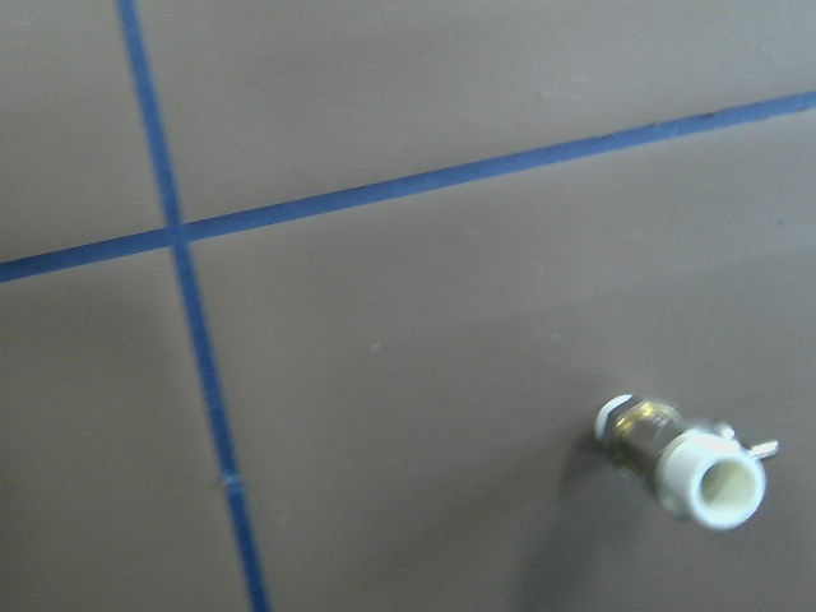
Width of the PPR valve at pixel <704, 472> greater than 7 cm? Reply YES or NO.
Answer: NO
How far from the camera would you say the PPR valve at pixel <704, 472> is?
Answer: 243 mm
